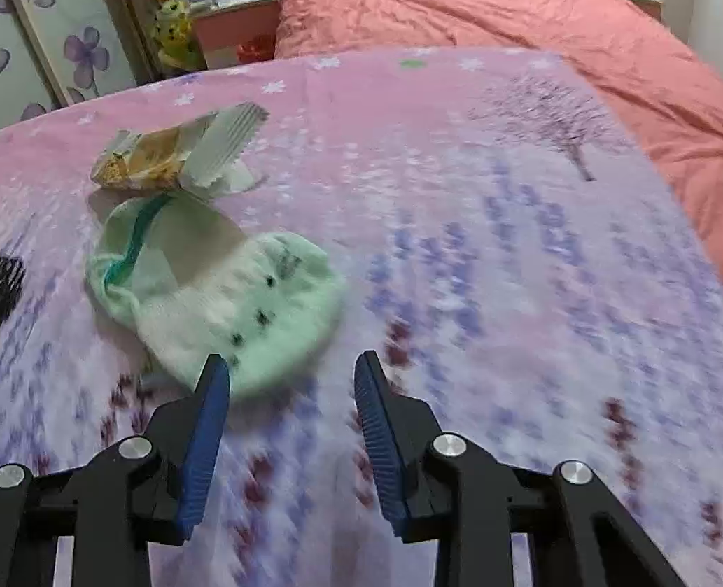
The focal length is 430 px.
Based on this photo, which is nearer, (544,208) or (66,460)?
(66,460)

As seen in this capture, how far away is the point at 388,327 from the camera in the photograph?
0.176 metres

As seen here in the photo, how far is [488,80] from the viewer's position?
297 mm

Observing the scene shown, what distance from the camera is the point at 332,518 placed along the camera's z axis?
0.432ft

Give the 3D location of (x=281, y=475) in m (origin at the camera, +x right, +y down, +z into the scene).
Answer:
(-0.026, 0.065, 0.141)

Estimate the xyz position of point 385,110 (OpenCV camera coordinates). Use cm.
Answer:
(1.9, -12.2, 27.5)

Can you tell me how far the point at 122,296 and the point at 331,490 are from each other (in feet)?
0.375

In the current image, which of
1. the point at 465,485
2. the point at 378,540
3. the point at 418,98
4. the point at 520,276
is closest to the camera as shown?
the point at 465,485

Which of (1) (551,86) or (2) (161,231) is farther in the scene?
(1) (551,86)

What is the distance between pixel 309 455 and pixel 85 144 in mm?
323

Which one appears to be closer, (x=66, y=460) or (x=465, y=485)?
(x=465, y=485)

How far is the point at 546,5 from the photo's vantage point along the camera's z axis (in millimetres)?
1208

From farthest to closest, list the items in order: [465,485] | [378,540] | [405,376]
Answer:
[405,376]
[378,540]
[465,485]

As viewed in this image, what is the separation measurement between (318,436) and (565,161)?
0.207 m

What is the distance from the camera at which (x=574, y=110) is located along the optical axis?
10.53 inches

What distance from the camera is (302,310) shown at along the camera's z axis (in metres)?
0.162

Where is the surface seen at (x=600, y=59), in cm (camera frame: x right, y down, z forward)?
(68.8, -61.0, 93.2)

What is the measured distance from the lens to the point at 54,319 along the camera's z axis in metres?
0.186

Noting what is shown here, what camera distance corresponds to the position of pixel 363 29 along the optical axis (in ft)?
3.445

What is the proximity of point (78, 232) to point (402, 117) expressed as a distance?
8.77 inches

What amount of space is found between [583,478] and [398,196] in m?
0.175

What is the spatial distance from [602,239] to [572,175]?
5.0 cm

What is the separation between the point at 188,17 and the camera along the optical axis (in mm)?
1617
